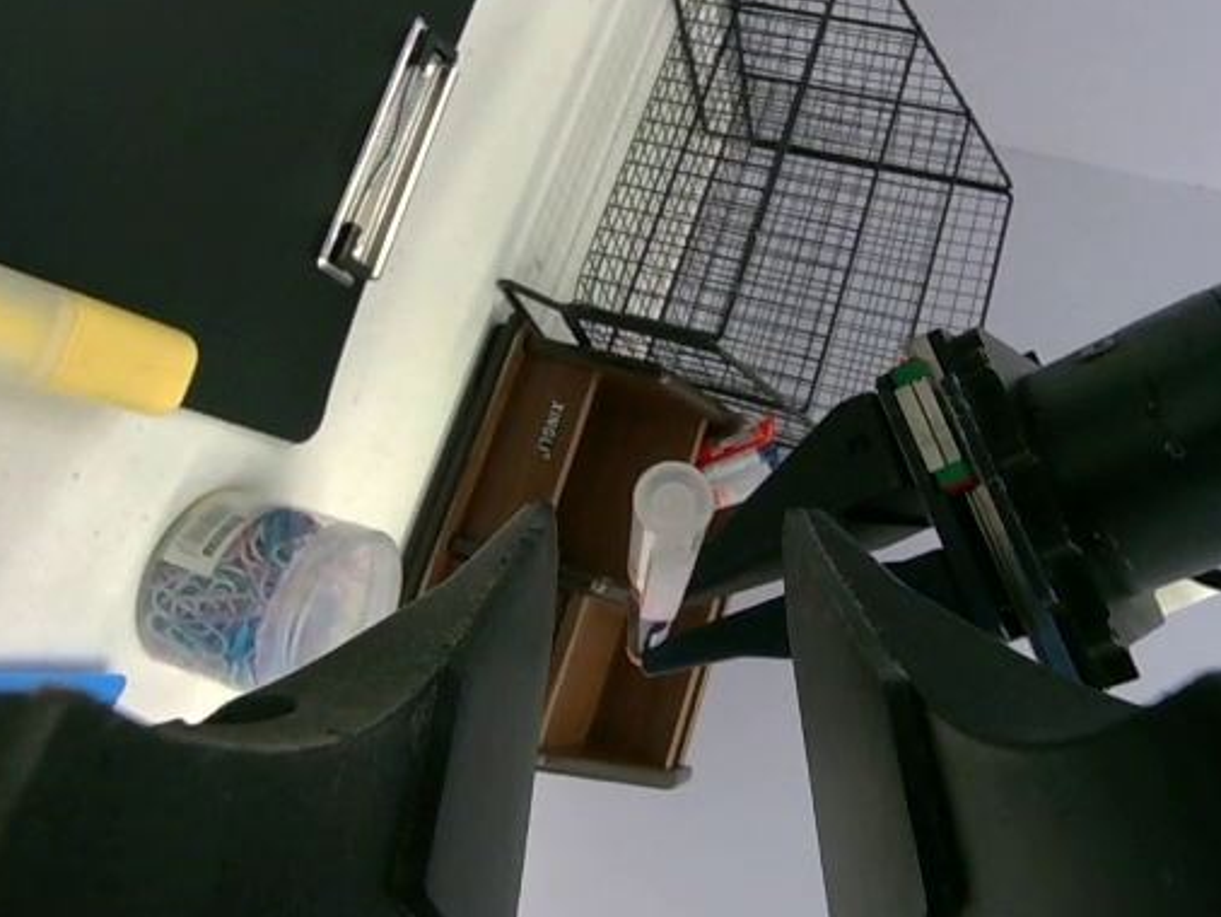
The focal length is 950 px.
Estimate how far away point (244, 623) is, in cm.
27.6
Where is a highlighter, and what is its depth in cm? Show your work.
Position in the image: (25, 331)
Endpoints: (16, 382), (48, 286)
Apparent size = sqrt((48 - 16)^2 + (382 - 286)^2) = 101 px
Real size: about 2.2 cm
Distance = focal length * real size / apparent size = 950 * 2.2 / 101 = 20.7 cm
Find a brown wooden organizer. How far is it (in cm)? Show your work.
Position in the image: (577, 423)
Endpoints: (540, 759), (611, 357)
Apparent size = sqrt((611 - 540)^2 + (759 - 357)^2) = 408 px
Real size: about 18.3 cm
Distance = focal length * real size / apparent size = 950 * 18.3 / 408 = 42.6 cm
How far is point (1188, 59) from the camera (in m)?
0.667
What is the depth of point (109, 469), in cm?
26.0
